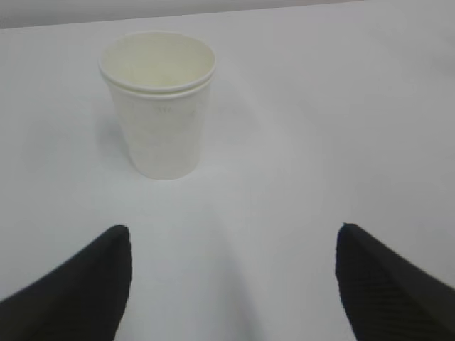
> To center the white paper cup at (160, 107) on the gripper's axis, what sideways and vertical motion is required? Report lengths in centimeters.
Left: 4.2 centimeters, up: 2.8 centimeters.
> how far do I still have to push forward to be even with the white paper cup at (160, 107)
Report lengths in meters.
0.098 meters.
